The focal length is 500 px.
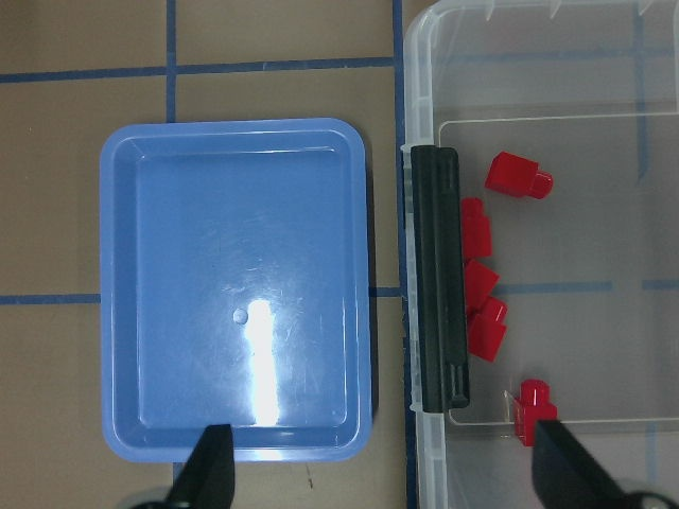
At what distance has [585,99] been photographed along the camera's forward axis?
0.495m

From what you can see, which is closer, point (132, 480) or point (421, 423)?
point (421, 423)

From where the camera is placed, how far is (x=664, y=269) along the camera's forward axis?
19.56 inches

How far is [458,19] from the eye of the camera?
363 millimetres

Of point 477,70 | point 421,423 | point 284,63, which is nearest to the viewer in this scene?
point 421,423

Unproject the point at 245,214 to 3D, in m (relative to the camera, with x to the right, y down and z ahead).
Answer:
(-0.107, -0.040, 0.516)

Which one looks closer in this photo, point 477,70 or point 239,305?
point 477,70

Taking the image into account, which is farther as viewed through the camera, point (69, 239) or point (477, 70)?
point (69, 239)

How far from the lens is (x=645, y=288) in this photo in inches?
19.61

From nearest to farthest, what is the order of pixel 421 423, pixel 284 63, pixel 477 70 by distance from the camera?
pixel 421 423, pixel 477 70, pixel 284 63

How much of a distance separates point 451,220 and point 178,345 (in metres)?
0.330

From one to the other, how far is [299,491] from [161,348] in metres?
0.208

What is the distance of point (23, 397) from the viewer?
0.531 m

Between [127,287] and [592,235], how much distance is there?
0.476 m

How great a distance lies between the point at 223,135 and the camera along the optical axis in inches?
19.57

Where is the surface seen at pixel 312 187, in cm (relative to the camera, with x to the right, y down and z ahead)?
(-3.7, -6.9, 51.3)

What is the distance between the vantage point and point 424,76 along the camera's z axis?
34.9 centimetres

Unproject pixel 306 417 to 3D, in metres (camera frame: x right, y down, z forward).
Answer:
(-0.044, 0.170, 0.515)

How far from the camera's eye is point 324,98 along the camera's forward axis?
51.5 centimetres

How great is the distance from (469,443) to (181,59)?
498mm

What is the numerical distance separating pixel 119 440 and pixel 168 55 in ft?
1.300

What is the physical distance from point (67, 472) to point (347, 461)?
0.302 m

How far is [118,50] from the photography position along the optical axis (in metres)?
0.523
